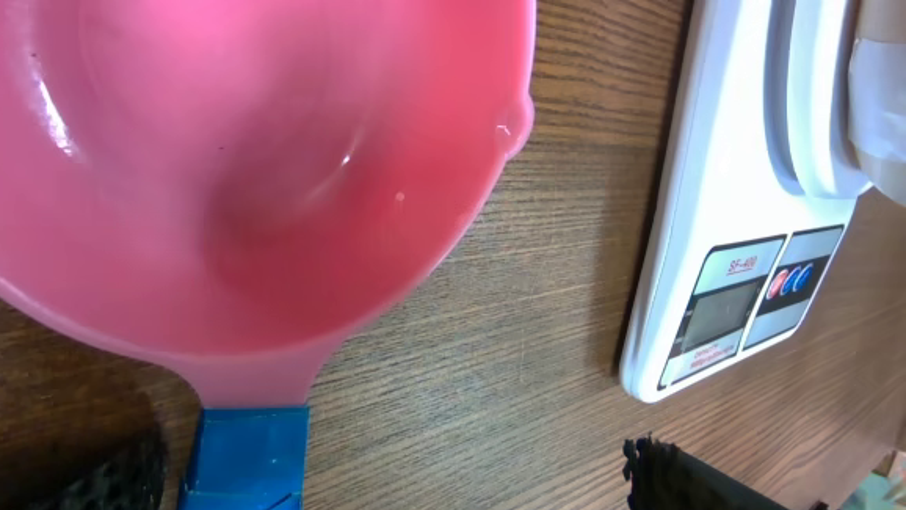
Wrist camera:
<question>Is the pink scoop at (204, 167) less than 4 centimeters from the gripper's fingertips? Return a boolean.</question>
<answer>false</answer>
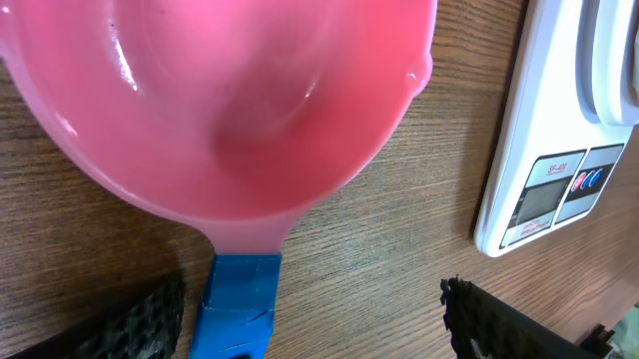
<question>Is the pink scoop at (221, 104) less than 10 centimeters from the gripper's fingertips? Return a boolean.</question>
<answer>true</answer>
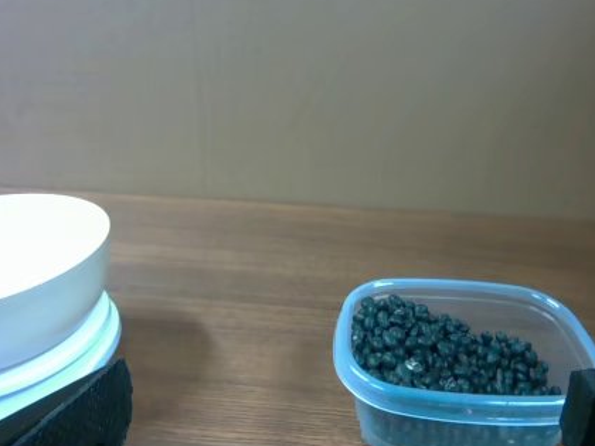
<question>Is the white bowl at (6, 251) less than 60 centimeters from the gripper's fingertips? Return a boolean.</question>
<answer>true</answer>
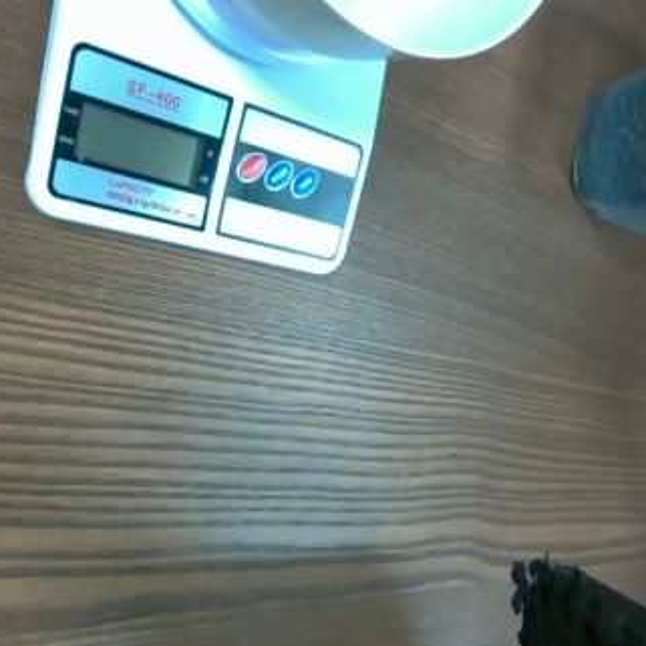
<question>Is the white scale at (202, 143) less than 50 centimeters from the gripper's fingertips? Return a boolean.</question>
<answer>true</answer>
